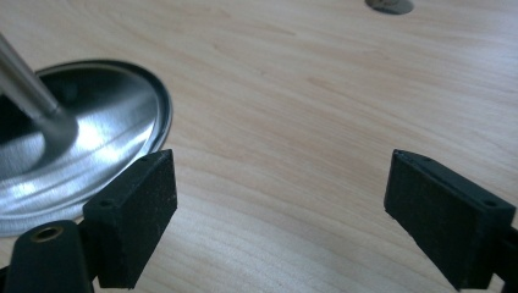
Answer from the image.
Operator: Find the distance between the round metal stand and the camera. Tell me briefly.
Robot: The round metal stand sits about 172 mm away.
